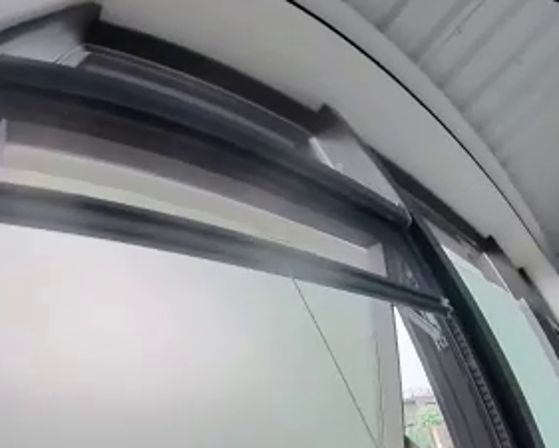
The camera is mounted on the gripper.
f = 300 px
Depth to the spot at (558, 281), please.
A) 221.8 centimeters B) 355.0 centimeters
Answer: A)
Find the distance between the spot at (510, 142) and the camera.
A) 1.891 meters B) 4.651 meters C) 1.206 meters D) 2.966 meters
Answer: A)
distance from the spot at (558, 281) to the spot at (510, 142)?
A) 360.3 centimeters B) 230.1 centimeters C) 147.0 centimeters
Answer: C)
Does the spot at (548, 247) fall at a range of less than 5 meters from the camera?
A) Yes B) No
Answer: A)
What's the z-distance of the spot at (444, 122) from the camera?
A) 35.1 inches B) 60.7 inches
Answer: B)
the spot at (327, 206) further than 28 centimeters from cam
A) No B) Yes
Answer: B)
